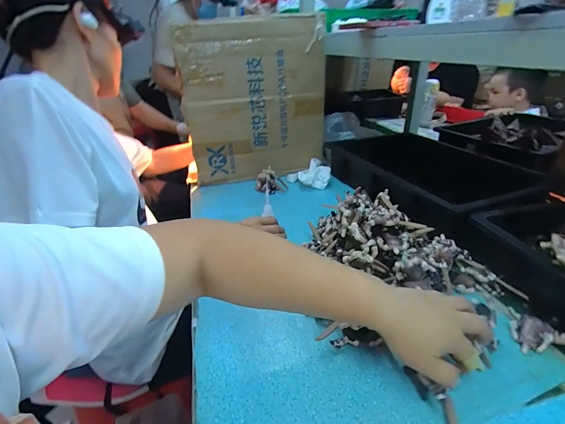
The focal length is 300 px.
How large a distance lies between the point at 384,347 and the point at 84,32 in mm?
725

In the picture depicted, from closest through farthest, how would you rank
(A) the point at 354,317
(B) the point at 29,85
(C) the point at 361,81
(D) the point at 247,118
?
(A) the point at 354,317
(B) the point at 29,85
(D) the point at 247,118
(C) the point at 361,81

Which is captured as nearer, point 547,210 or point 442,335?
point 442,335

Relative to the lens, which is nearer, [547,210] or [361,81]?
[547,210]

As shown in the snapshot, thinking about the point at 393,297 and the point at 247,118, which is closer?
the point at 393,297

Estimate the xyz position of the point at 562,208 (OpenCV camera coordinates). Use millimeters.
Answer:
(518, -6, 562)

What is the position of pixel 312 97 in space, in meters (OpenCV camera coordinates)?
(0.078, -0.304, 0.805)

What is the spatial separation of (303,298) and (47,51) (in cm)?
60.1

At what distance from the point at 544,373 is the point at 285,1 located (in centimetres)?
125.9

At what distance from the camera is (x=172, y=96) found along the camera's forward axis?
1.554 meters

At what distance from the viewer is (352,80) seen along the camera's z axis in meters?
1.680

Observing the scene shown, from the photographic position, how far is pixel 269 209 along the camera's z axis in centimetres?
60.3

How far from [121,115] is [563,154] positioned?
1.313 metres

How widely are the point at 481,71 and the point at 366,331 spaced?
1815mm

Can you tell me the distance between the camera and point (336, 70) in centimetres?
160.7

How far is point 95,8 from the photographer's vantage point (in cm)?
58.7

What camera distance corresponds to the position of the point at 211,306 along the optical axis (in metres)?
0.466

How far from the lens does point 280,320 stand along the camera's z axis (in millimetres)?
434

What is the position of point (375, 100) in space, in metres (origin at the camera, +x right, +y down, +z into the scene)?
(0.457, -0.547, 1.498)

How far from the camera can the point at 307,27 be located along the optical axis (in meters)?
0.719

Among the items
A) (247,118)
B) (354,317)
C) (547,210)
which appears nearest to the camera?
(354,317)

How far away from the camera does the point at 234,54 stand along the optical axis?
0.725m

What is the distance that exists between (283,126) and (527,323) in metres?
0.654
